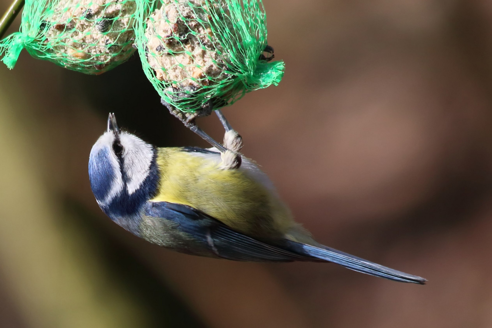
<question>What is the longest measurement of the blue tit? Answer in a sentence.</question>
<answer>Taking its longest dimension, the blue tit measures about 11.3 centimetres.</answer>
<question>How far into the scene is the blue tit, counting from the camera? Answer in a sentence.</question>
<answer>From the viewpoint of this photo, the blue tit is 15.5 centimetres away.</answer>
